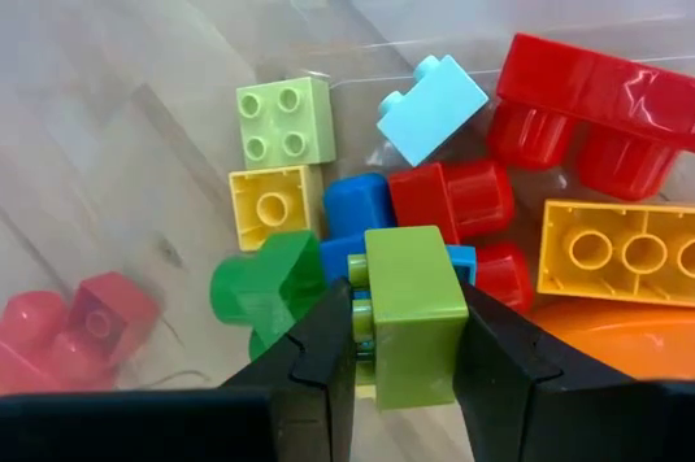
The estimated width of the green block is 1.9 cm.
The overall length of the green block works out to 4.4 cm.
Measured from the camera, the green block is 8.5 cm away.
